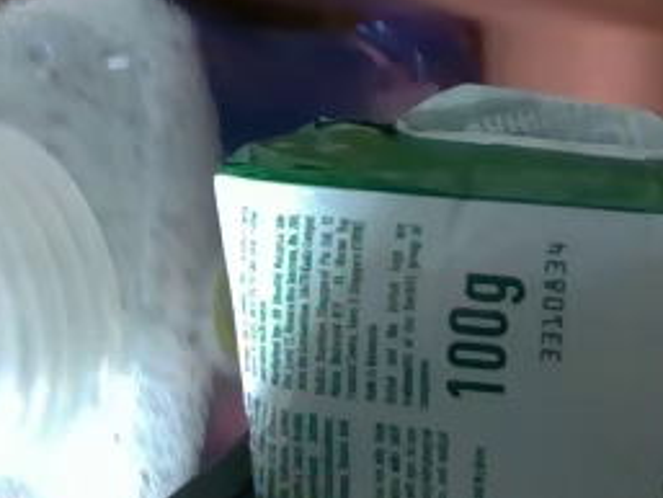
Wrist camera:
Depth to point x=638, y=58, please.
16.7 cm

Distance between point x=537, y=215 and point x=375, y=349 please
1.8 cm

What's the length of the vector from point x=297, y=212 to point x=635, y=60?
12.3 cm

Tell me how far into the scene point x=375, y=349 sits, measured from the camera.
7.2 cm

